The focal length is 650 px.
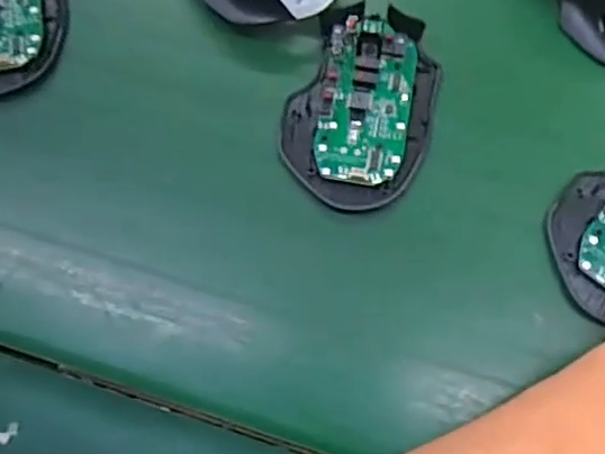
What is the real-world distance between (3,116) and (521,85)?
27.8 centimetres

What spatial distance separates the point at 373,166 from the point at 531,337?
109 millimetres

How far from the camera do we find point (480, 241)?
31.4 centimetres

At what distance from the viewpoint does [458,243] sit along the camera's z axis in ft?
1.032

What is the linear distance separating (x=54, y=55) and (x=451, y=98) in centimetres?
21.8

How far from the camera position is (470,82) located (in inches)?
13.75

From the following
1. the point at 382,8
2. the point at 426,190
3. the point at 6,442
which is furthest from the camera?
the point at 382,8

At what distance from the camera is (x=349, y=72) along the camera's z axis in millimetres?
340

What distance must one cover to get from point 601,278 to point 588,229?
0.024 metres

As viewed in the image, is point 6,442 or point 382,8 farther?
point 382,8

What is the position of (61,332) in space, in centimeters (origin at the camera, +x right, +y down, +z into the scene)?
(-11.0, 4.8, 30.8)

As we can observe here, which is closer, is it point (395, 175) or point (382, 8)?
point (395, 175)

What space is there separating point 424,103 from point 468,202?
59 mm

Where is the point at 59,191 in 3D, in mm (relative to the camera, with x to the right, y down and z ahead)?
(-120, -18, 328)

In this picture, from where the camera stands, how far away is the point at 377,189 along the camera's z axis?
12.61 inches

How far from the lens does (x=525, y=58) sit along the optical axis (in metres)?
0.360

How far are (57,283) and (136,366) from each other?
54 mm

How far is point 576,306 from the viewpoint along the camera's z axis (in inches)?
11.82

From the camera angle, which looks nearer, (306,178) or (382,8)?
(306,178)

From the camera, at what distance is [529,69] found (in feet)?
1.171

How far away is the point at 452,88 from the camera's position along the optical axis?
0.346 m

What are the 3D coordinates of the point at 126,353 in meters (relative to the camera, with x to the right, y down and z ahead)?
(-0.079, 0.057, 0.304)

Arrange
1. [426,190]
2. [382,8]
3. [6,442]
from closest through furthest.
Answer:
[6,442]
[426,190]
[382,8]
